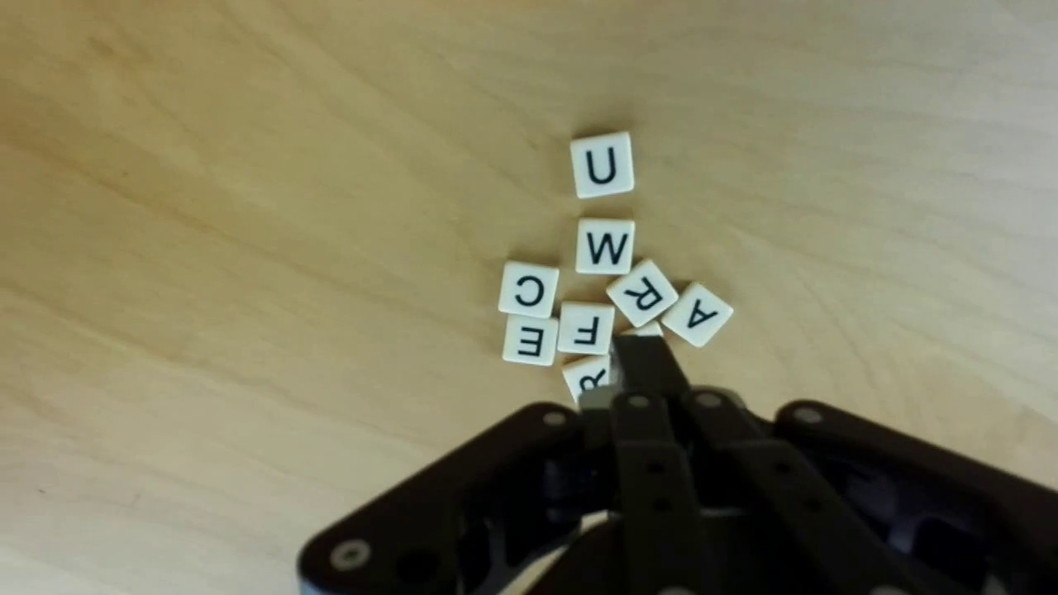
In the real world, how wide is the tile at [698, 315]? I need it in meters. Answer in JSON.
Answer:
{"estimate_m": 0.019}
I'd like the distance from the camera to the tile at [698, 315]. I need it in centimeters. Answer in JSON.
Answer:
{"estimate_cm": 21.3}
